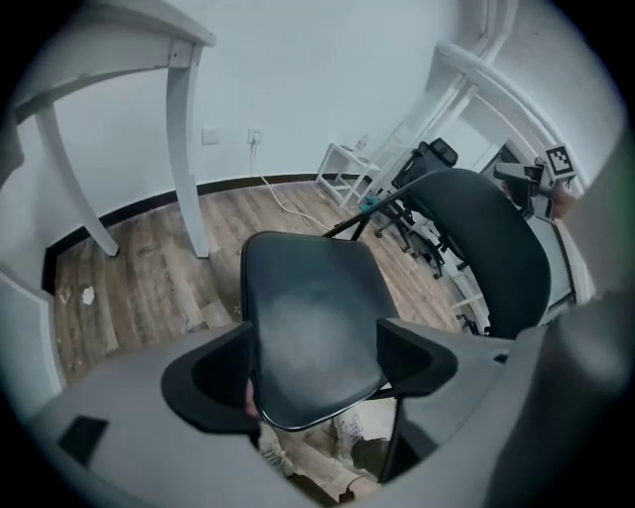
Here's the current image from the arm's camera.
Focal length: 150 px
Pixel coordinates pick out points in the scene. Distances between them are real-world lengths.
Please compute the straight-line distance between the spot at (317, 219) and the spot at (305, 211).
about 4.5 inches
Does the spot at (305, 211) sit beyond the 80 inches mark from the camera? (Y/N)
N
Looking at this photo, what's the depth of the spot at (421, 231)?
about 75.2 inches
dist the spot at (410, 300) to the spot at (178, 237)?
about 63.9 inches
